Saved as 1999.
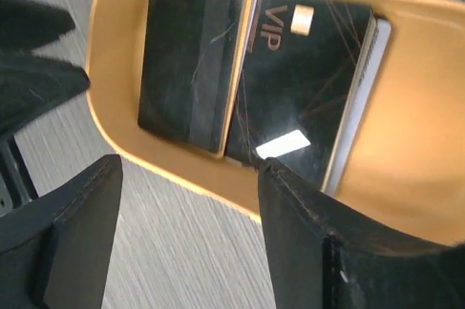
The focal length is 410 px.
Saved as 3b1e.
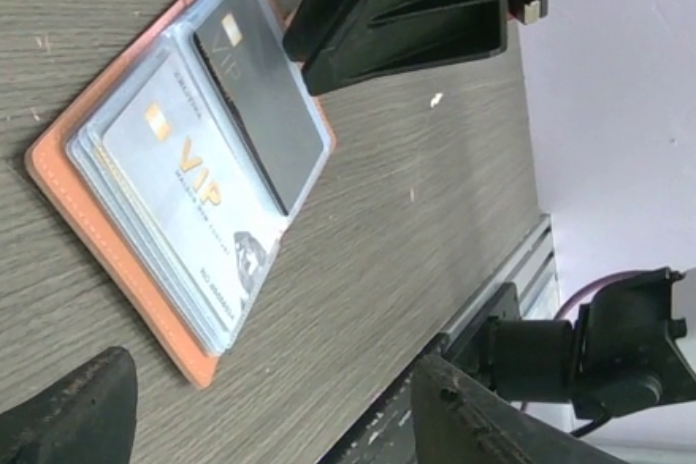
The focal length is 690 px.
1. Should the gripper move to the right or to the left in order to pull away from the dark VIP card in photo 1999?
Left.
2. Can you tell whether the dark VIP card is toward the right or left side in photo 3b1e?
Left.
